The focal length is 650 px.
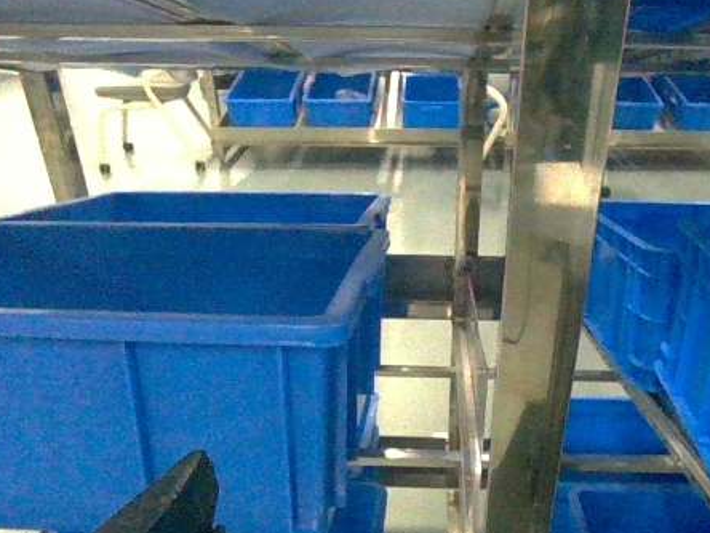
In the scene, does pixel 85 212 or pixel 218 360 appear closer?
pixel 218 360

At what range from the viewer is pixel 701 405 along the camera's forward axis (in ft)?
1.661

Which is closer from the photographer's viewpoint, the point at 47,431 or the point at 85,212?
the point at 47,431

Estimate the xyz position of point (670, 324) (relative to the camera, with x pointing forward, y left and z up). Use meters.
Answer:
(0.631, -0.326, -0.059)

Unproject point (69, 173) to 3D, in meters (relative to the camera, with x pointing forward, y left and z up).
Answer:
(1.105, 0.452, 0.145)

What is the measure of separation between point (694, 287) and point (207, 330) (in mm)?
414

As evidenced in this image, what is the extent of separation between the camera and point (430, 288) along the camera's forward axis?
3.599 feet

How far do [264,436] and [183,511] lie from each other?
0.349 m

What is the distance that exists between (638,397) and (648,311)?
11.0 cm

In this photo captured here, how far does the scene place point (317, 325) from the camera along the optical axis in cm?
39.3

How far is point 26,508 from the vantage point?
473 millimetres

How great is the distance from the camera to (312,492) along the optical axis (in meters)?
0.437

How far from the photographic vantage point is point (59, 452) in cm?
45.3

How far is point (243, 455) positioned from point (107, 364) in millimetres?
104

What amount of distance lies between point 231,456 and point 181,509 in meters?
0.365

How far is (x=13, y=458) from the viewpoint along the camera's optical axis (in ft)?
1.513

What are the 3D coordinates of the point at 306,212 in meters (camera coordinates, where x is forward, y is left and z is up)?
(1.034, 0.074, 0.083)

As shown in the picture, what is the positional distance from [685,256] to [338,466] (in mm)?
371

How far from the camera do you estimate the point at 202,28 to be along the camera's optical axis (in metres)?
0.492

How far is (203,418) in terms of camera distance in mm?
429
